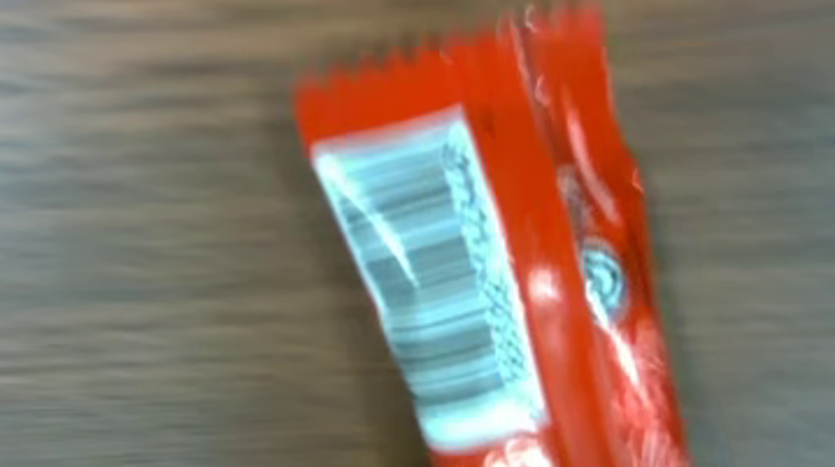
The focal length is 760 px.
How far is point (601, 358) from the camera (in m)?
0.077
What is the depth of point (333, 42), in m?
0.079
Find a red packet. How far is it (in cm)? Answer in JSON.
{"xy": [475, 168], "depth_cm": 7.3}
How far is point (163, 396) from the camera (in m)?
0.089
